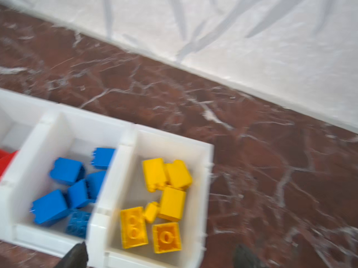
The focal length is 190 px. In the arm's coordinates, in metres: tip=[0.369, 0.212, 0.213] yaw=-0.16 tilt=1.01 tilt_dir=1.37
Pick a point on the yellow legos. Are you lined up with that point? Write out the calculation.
Yellow legos: at (166, 202)
Spot straight below the gripper: (149, 260)
Offset right in the picture ≈ 0.024 m
Offset up in the picture ≈ 0.069 m
Picture right, in the arm's axes = (cos(yaw), sin(yaw)) = (cos(-0.16), sin(-0.16)) = (0.987, -0.159)
Picture up, in the arm's axes = (-sin(yaw), cos(yaw)) = (0.159, 0.987)
Move = offset right * picture right + offset up * picture up = 0.024 * (0.987, -0.159) + 0.069 * (0.159, 0.987) = (0.035, 0.064) m
Target = tip + move = (0.369, 0.212) + (0.035, 0.064) = (0.404, 0.276) m
Length of the move = sqrt(0.035^2 + 0.064^2) = 0.073 m
Lined up (within 0.02 m)? 0.073 >= 0.02, so no
